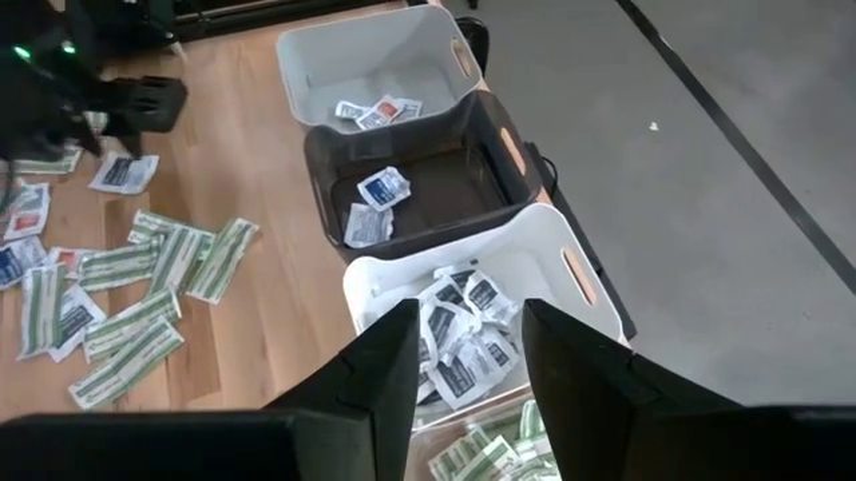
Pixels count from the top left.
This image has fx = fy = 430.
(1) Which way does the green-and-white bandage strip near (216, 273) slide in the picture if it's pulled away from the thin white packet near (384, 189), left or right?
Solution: left
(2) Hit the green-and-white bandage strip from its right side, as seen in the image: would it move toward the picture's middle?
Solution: no
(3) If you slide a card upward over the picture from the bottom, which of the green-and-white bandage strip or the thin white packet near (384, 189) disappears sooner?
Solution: the green-and-white bandage strip
